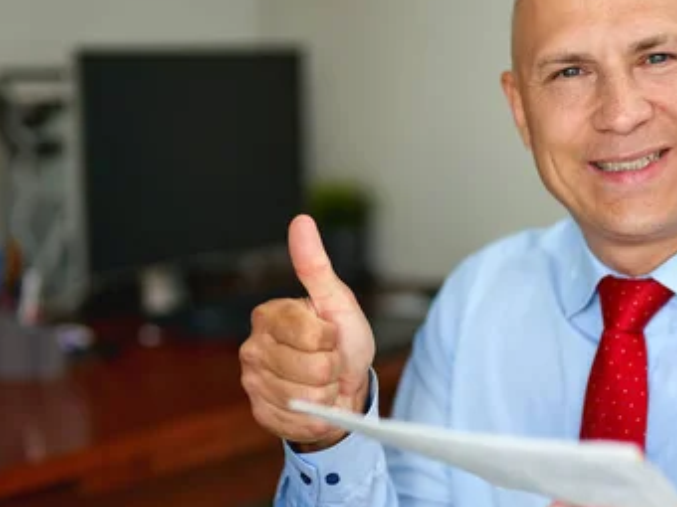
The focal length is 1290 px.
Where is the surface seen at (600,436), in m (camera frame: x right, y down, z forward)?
(0.23, 0.16, 1.15)

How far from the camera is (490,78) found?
246 cm

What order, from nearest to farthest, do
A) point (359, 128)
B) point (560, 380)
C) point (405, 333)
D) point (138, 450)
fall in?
point (560, 380), point (138, 450), point (405, 333), point (359, 128)

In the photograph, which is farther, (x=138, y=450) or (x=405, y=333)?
(x=405, y=333)

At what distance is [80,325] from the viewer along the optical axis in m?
2.31

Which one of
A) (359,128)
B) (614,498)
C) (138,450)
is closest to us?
(614,498)

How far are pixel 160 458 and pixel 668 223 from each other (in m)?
0.82

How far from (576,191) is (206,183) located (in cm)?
130

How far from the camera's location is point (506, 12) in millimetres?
2346

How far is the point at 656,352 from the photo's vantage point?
3.87 feet

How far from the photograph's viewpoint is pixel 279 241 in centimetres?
259

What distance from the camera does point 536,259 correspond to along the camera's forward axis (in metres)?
1.37

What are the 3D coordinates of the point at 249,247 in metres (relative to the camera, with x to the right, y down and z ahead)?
(-0.17, -0.01, 2.52)

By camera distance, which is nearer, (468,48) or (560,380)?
(560,380)

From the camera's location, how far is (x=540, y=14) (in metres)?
1.20

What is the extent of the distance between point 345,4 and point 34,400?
127 centimetres

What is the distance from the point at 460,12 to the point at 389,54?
0.25 m

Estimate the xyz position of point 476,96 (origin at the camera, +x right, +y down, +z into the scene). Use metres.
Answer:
(0.27, -0.31, 2.53)

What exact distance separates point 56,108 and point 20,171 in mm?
134

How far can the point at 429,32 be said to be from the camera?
259 cm

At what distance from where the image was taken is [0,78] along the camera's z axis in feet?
7.66

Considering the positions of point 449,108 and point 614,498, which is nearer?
point 614,498

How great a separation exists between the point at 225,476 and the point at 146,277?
704 mm
